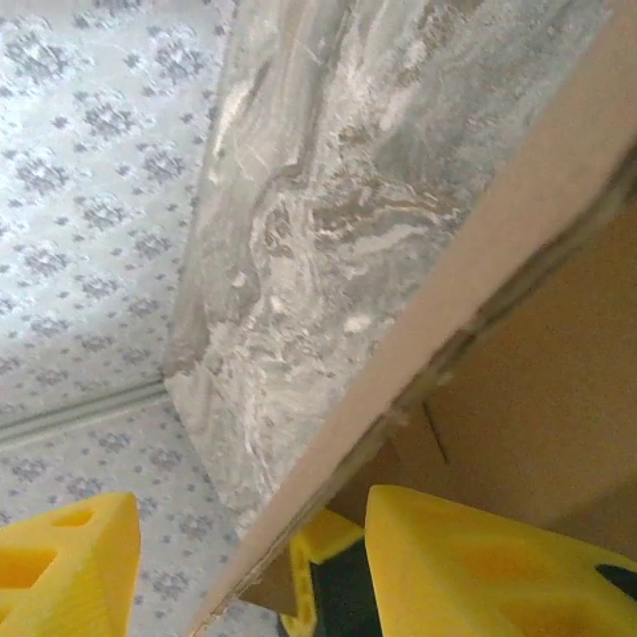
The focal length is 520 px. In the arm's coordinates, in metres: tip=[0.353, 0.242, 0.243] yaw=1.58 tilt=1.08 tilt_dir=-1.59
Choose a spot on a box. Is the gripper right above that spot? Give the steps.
Box: pixel (512, 397)
Going straight down, the gripper lands: right of the picture
Offset right in the picture: about -0.084 m
Offset up in the picture: about -0.088 m
Picture right, in the arm's axes = (cos(yaw), sin(yaw)) = (cos(1.58), sin(1.58)) = (-0.009, 1.000)
Picture up, in the arm's axes = (-sin(yaw), cos(yaw)) = (-1.000, -0.009)
Move = offset right * picture right + offset up * picture up = -0.084 * (-0.009, 1.000) + (-0.088) * (-1.000, -0.009) = (0.089, -0.083) m
Target = tip + move = (0.353, 0.242) + (0.089, -0.083) = (0.442, 0.159) m
Length of the move = sqrt(0.089^2 + (-0.083)^2) = 0.122 m
Lined up (within 0.02 m)? 0.122 >= 0.02, so no
